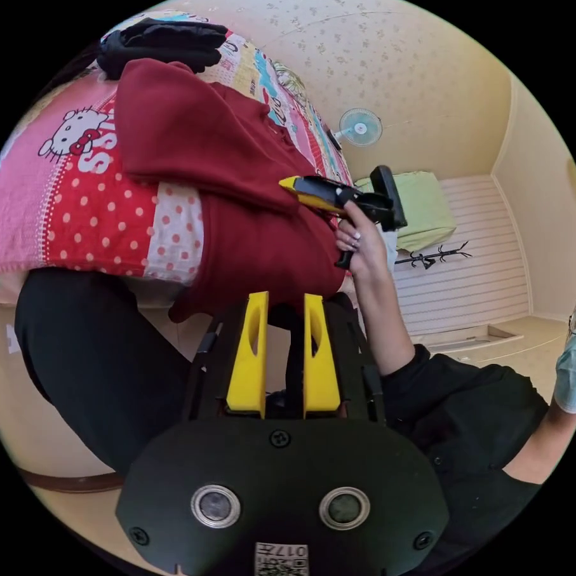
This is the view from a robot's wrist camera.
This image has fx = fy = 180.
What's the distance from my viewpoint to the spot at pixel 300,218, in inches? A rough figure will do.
13
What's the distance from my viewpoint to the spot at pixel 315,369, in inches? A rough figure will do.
3
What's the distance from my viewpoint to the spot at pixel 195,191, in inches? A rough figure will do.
6
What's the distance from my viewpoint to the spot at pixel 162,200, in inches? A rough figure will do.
5
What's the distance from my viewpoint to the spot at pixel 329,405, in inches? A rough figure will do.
2
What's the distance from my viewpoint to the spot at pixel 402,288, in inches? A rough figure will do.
80
